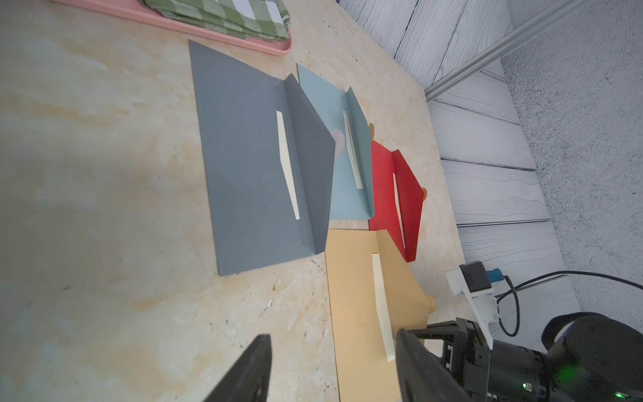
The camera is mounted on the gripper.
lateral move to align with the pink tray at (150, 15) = Left by 15 cm.
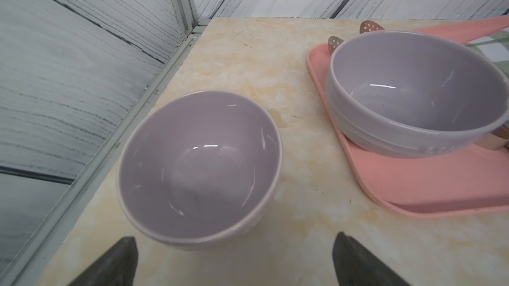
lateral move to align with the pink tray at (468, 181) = Right by 18 cm.
